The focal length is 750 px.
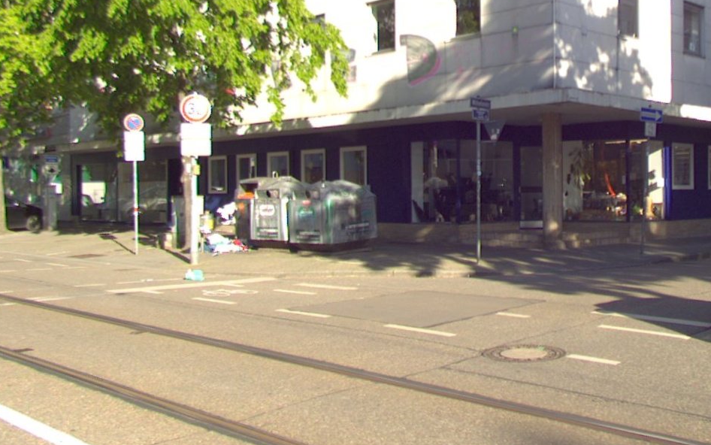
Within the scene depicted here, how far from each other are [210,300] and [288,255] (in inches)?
269

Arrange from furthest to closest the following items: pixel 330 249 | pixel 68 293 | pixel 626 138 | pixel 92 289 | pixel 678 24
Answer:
pixel 678 24 > pixel 626 138 > pixel 330 249 > pixel 92 289 > pixel 68 293

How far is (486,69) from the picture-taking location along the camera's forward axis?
60.0ft

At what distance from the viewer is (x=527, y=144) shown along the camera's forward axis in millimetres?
20125

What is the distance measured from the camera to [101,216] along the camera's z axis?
37048 millimetres

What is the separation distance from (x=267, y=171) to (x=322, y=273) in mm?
11281

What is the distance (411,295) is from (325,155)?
12.4 meters

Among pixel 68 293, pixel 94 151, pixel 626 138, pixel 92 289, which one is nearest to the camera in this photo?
pixel 68 293

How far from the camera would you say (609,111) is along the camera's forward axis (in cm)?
1623

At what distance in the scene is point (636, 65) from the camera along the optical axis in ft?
61.4

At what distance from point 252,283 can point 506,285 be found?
15.6ft

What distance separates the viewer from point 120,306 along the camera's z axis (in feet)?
36.4

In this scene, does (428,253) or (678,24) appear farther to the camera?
(678,24)

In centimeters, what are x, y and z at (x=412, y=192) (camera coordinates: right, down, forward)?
(158, -79, 2064)

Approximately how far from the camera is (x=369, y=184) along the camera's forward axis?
21.8 m

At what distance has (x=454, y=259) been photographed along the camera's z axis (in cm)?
1646

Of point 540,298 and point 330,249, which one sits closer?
point 540,298

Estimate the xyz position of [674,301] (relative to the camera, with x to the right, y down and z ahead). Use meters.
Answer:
(4.33, 1.06, 9.71)

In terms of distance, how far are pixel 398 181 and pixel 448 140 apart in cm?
217

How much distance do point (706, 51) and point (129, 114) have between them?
56.3 feet

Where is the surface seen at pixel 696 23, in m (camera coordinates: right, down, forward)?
(10.15, -5.78, 20.93)

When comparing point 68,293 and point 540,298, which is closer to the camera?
point 540,298

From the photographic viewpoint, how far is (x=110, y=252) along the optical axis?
895 inches
